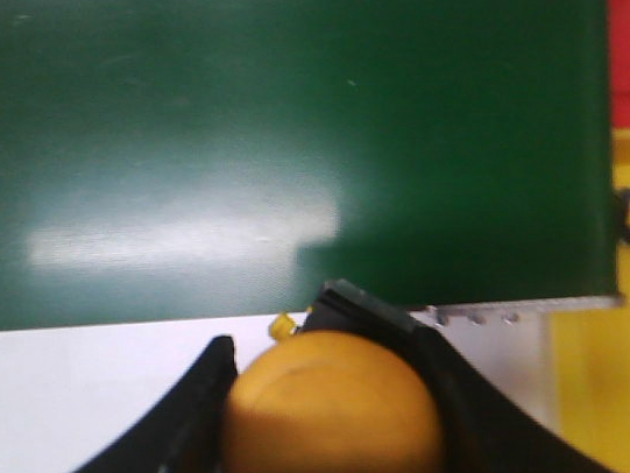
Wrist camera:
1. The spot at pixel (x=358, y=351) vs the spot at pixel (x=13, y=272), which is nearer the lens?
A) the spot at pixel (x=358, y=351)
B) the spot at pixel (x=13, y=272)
A
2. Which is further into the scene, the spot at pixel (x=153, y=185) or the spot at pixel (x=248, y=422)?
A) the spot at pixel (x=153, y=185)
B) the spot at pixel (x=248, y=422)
A
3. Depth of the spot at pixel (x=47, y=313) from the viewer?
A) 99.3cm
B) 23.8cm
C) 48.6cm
B
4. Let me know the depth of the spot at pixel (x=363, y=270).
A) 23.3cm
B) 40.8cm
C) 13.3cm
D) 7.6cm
A
